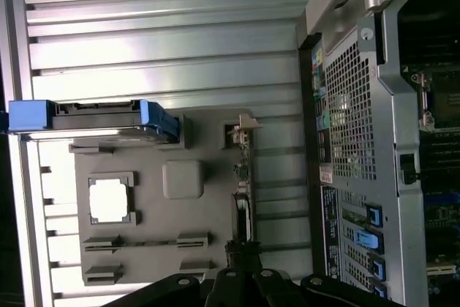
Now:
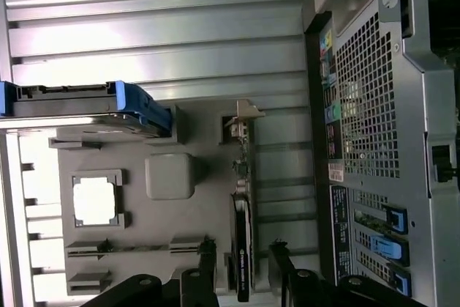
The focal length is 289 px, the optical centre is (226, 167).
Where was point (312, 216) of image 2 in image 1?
[305, 214]
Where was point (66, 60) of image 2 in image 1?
[82, 72]
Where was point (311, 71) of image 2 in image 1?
[303, 84]
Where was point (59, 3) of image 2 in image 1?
[75, 20]
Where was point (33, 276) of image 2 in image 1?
[51, 269]
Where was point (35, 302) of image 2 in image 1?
[53, 293]
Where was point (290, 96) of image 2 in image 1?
[285, 105]
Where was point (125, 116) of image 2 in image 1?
[145, 128]
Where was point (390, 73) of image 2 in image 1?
[368, 92]
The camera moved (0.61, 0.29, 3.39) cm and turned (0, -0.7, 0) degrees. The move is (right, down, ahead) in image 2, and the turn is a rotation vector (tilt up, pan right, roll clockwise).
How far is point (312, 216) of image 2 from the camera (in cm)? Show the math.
Match in image 1: (305, 214)
Lens distortion: small
Without the rotation = (305, 214) rotated by (0, 0.7, 0) degrees = (309, 214)
Parallax in x = 309 - 312 = -3 px, too small to triangulate
Depth by eye ≈ 32.1 cm
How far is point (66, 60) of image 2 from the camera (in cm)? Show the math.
Match in image 1: (82, 72)
Lens distortion: small
Without the rotation = (82, 72) rotated by (0, 0.7, 0) degrees = (86, 73)
Parallax in x = 86 - 66 = 20 px
Pixels from centre = 86 - 226 = -140 px
Depth = (focal length · move right - pixels from centre · move ahead) / parallax = (289 · 0.61 - (-140) · 3.39) / 20 = (176.29 - (-474.6)) / 20 = 650.89 / 20 = 32.5 cm
